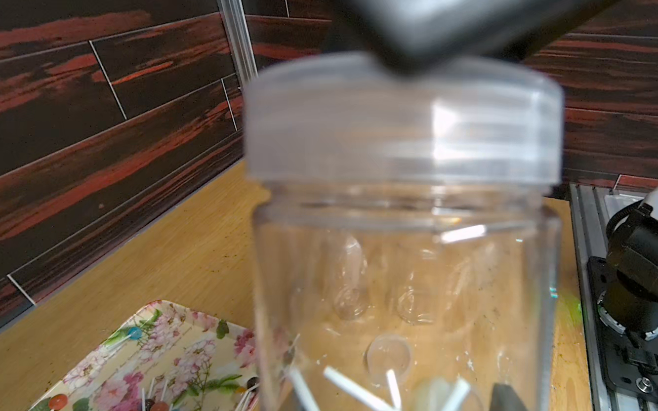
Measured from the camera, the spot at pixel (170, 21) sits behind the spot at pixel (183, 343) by two hundred eight millimetres.
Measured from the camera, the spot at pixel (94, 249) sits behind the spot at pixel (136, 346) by one hundred fifty-six millimetres.
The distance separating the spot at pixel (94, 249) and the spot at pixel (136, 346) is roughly two hundred twenty-five millimetres.
